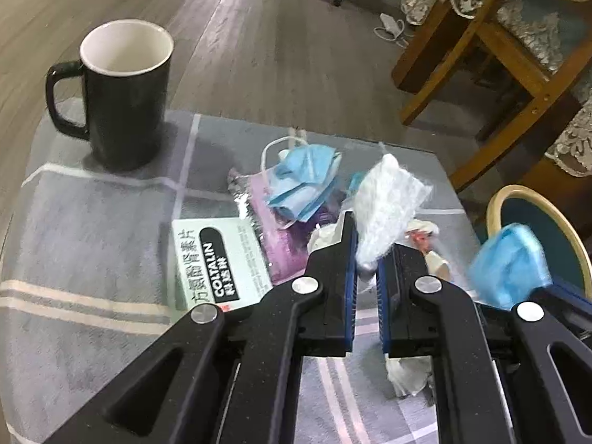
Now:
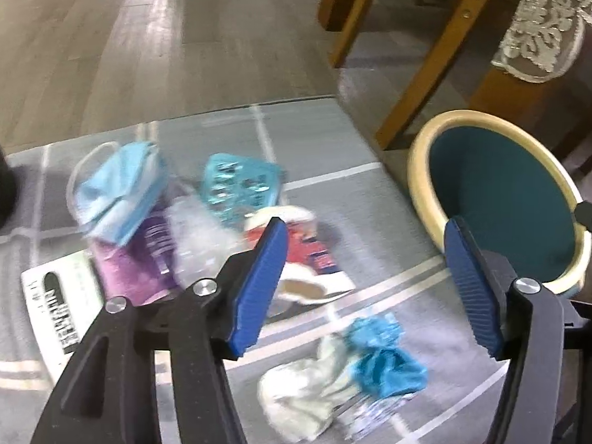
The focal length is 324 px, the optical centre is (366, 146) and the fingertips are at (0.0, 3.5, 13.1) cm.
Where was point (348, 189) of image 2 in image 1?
[445, 223]
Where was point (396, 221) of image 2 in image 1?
[474, 254]
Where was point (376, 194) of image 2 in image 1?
[463, 232]
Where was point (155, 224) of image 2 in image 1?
[324, 211]
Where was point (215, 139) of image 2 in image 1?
[356, 161]
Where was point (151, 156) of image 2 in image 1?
[336, 159]
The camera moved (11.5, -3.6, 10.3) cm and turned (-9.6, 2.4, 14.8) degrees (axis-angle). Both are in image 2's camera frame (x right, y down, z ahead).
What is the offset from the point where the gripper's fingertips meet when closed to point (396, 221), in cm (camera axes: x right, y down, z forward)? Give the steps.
Same point in image 1: (474, 254)
Lens distortion: too large to triangulate
Depth by eye ≈ 30.1 cm
Right of the camera ≈ 2.9 cm
Down from the camera ≈ 7.1 cm
From the fingertips = (right, down, depth) - fingertips = (2.9, 7.1, 30.1) - (0.0, 3.5, 13.1) = (2.9, 3.6, 17.0) cm
Between the fingers? no
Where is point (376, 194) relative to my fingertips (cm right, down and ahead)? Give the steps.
Same point in image 1: (463, 232)
Lens distortion: too large to triangulate
Depth by eye ≈ 31.6 cm
Right of the camera = (x - centre x) · depth / focal length = (376 - 366) · 31.6 / 324 = 1.0 cm
Down from the camera = (y - centre y) · depth / focal length = (194 - 146) · 31.6 / 324 = 4.7 cm
From the fingertips = (right, down, depth) - fingertips = (1.0, 4.7, 31.6) - (0.0, 3.5, 13.1) = (1.0, 1.2, 18.5) cm
Between the fingers? no
